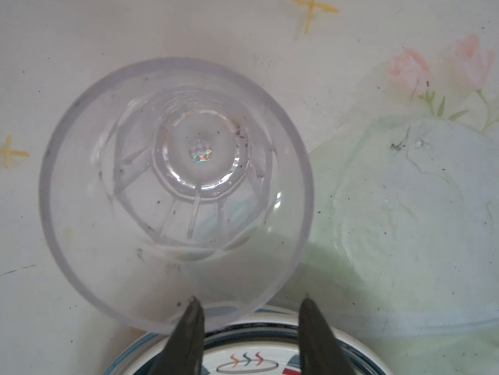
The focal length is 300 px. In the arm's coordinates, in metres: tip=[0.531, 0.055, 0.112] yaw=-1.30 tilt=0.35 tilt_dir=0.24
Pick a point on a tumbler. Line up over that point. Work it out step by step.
Tumbler: pixel (175, 191)
Where the gripper would land: (247, 216)
Error right in the picture ≈ -0.044 m
Error up in the picture ≈ 0.015 m
Picture right, in the arm's axes = (cos(yaw), sin(yaw)) = (cos(-1.30), sin(-1.30)) = (0.267, -0.964)
Picture up, in the arm's axes = (-sin(yaw), cos(yaw)) = (0.964, 0.267)
Move = error right × picture right + error up × picture up = -0.044 × (0.267, -0.964) + 0.015 × (0.964, 0.267) = (0.003, 0.046) m
Target = tip + move = (0.531, 0.055) + (0.003, 0.046) = (0.534, 0.101) m
Distance to move = √(0.003² + 0.046²) = 0.046 m
Lined up before the move (within 0.02 m)? 0.046 ≥ 0.02, so no
